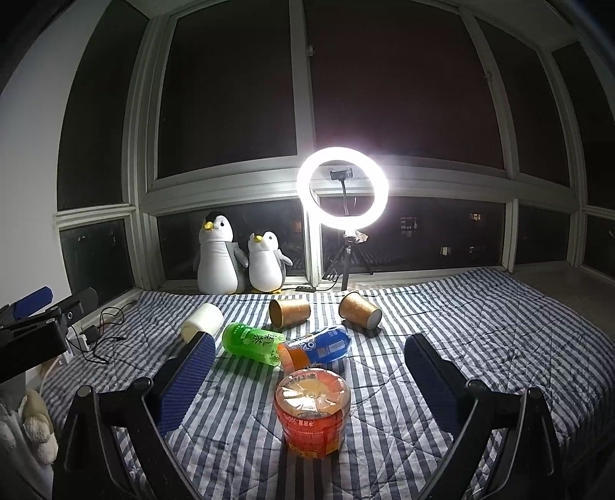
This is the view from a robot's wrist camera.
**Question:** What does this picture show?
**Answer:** A robot's view of bottles, paper cups and an instant noodle tub on a patterned quilt, with two penguin toys and a lit lamp by dark windows.

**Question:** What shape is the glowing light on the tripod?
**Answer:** A ring

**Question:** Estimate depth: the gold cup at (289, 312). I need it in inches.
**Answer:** 21.4

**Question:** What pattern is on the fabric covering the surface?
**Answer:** Checks and stripes

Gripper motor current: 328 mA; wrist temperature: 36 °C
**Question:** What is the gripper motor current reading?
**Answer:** 328 mA

